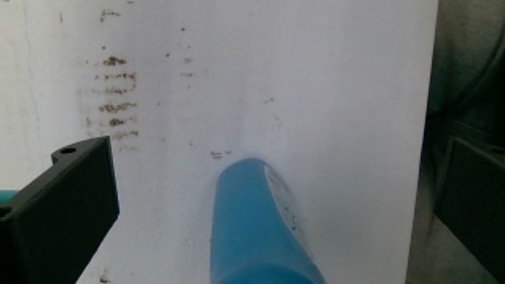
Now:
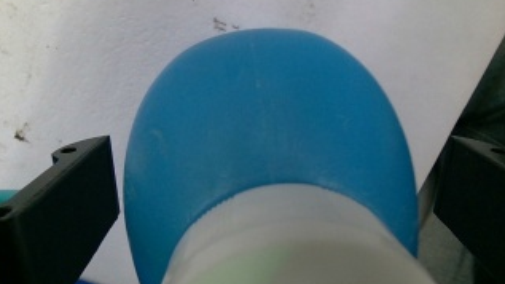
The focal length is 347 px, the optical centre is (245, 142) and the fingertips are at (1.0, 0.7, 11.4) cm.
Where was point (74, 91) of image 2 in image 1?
[132, 234]
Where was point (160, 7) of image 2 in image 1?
[170, 159]
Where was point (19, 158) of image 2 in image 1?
out of view
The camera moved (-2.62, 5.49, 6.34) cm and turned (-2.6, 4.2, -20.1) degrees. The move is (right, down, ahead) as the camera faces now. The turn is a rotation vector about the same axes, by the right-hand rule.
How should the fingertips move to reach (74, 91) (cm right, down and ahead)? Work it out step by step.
Match in image 1: (132, 234)
Lens distortion: small
Without the rotation = (132, 234) rotated by (2.6, -4.2, 20.1) degrees = (82, 170)
Disparity in y = 170 - 91 = 79 px
Pixels from centre = 170 - 142 = 28 px
Depth = (focal length * move down - pixels from centre * move ahead) / disparity = (347 * 5.49 - 28 * 6.34) / 79 = (1905.03 - 177.52) / 79 = 1727.51 / 79 = 21.9 cm
Right of the camera = (x - centre x) * depth / focal length = (74 - 245) * 21.9 / 347 = -10.8 cm
Down from the camera = (y - centre y) * depth / focal length = (91 - 142) * 21.9 / 347 = -3.2 cm
From the fingertips = (right, down, depth) - fingertips = (-10.8, -3.2, 21.9) - (1.0, 0.7, 11.4) = (-11.8, -3.9, 10.5) cm
If I closed now, would that point be between the fingertips? no
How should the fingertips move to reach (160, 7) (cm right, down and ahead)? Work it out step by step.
Match in image 1: (170, 159)
Lens distortion: small
Without the rotation = (170, 159) rotated by (2.6, -4.2, 20.1) degrees = (145, 112)
Disparity in y = 112 - 7 = 105 px
Pixels from centre = 112 - 142 = -30 px
Depth = (focal length * move down - pixels from centre * move ahead) / disparity = (347 * 5.49 - (-30) * 6.34) / 105 = (1905.03 - (-190.2)) / 105 = 2095.23 / 105 = 20.0 cm
Right of the camera = (x - centre x) * depth / focal length = (160 - 245) * 20.0 / 347 = -4.9 cm
Down from the camera = (y - centre y) * depth / focal length = (7 - 142) * 20.0 / 347 = -7.8 cm
From the fingertips = (right, down, depth) - fingertips = (-4.9, -7.8, 20.0) - (1.0, 0.7, 11.4) = (-5.9, -8.5, 8.6) cm
If I closed now, would that point be between the fingertips? no
